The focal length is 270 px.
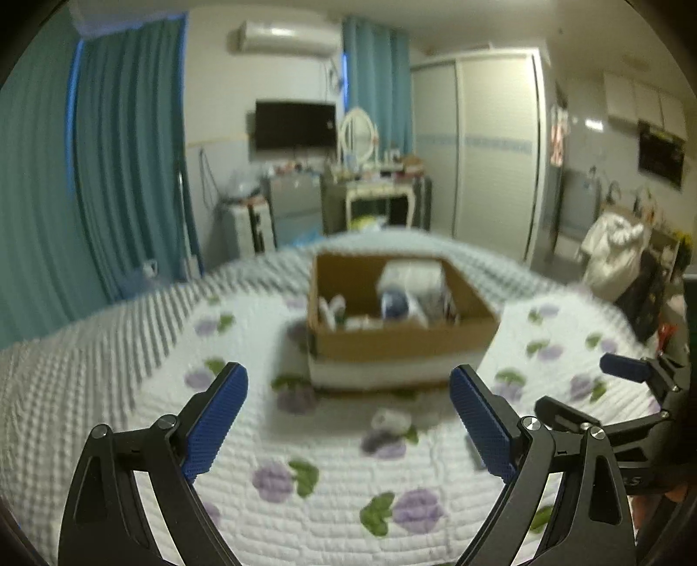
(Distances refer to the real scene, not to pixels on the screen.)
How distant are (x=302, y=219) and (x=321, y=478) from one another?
185.4cm

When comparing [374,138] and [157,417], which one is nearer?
[157,417]

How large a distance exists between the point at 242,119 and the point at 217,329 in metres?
1.965

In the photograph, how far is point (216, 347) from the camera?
34.9 cm

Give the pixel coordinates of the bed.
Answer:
(109, 392)

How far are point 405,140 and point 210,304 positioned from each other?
2752 millimetres

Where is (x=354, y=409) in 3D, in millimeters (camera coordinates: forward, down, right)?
(286, 131, 10)

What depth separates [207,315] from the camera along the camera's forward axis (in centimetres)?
40.4

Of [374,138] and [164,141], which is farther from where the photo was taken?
[374,138]

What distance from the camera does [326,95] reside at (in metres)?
1.909

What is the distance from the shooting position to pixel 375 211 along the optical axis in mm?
2540

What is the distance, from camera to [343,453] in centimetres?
23.6

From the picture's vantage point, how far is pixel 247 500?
18.6cm

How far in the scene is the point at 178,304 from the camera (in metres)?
0.430

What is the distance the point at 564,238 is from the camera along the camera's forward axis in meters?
2.326

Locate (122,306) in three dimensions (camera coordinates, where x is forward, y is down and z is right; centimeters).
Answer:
(42.5, 2.7, -47.6)

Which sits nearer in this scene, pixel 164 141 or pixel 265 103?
pixel 164 141

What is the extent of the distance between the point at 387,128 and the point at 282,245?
1629 millimetres
